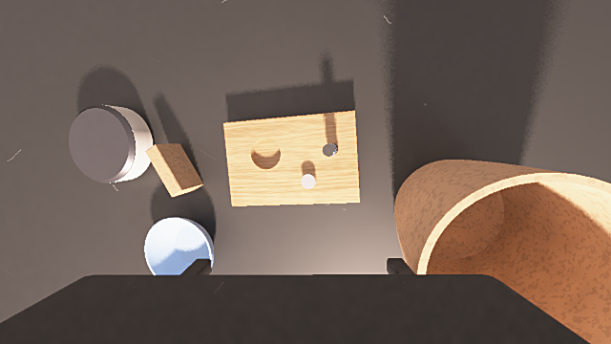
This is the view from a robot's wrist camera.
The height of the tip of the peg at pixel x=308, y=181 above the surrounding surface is 1cm.
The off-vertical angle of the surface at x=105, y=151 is 90 degrees.
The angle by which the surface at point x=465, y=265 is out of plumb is 4 degrees.
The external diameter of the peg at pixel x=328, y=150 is 1cm.
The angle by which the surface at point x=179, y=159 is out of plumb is 0 degrees.
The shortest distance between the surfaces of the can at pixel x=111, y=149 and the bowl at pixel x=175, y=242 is 6cm.
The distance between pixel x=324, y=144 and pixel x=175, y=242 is 21cm.
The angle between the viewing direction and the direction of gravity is 13 degrees.
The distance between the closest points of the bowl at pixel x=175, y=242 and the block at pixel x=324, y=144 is 4cm.
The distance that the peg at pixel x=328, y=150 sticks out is 4cm.
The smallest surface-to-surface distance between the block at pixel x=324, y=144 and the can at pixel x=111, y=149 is 10cm.
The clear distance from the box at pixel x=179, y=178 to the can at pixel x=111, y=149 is 2cm.
